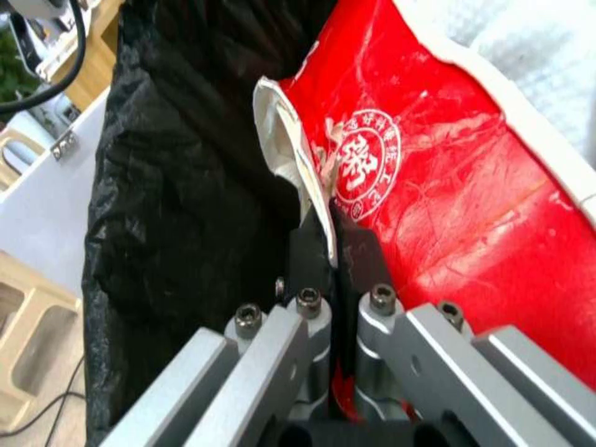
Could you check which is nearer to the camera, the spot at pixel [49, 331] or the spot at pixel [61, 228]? the spot at pixel [61, 228]
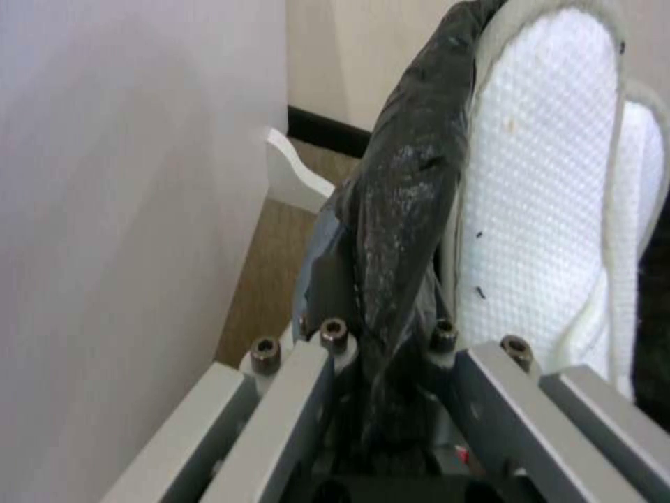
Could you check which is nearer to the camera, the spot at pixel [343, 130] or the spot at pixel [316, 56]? the spot at pixel [316, 56]
